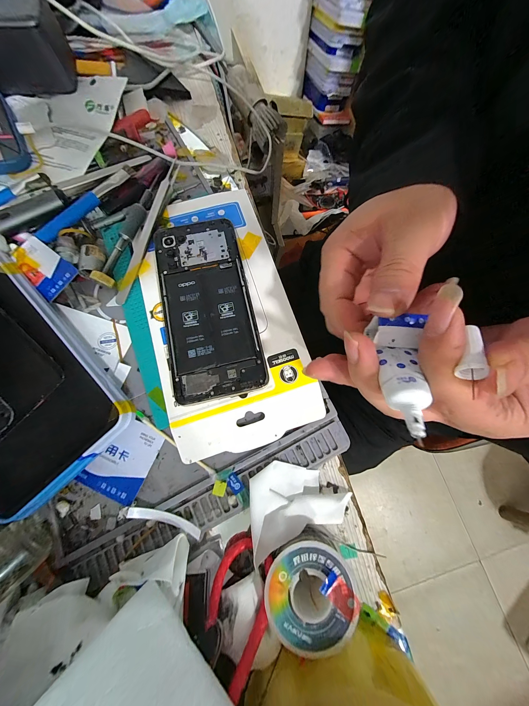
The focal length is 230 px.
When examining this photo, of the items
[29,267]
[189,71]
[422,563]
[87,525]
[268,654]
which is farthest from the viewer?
[422,563]

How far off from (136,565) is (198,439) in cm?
8.6

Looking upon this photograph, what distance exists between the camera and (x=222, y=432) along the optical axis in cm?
17.5

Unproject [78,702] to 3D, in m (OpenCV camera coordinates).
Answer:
(-0.078, 0.147, 0.097)

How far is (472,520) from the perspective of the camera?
84.7cm

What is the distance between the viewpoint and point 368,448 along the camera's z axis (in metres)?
0.402

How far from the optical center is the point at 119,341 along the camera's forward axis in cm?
19.7

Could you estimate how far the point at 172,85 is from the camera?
27.4 centimetres

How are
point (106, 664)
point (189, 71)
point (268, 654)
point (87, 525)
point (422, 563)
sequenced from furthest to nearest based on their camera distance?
point (422, 563), point (189, 71), point (87, 525), point (268, 654), point (106, 664)

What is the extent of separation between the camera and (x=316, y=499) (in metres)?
0.165

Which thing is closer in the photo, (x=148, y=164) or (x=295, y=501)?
(x=295, y=501)

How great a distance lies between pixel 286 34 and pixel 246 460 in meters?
1.125

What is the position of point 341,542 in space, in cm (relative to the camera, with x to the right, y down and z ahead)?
(5.6, 13.7, 16.7)

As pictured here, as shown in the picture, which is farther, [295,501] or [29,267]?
[29,267]

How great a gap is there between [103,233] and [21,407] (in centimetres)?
16.4

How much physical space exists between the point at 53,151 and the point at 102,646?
0.378 metres

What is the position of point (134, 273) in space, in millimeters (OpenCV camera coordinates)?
(-116, -71, 205)

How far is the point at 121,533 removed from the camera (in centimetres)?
16.2

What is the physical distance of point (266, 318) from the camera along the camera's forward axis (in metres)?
0.196

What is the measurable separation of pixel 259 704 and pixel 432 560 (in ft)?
3.382

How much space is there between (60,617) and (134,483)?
0.231 ft

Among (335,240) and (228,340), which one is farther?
(228,340)

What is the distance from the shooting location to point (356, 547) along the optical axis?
16.6 centimetres
